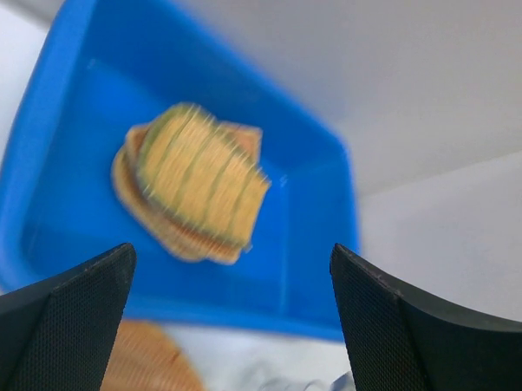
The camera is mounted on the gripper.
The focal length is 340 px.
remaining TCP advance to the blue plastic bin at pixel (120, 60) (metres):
0.366
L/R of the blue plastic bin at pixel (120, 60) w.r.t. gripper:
left
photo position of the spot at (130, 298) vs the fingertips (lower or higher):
lower
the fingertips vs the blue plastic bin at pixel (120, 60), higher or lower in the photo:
lower
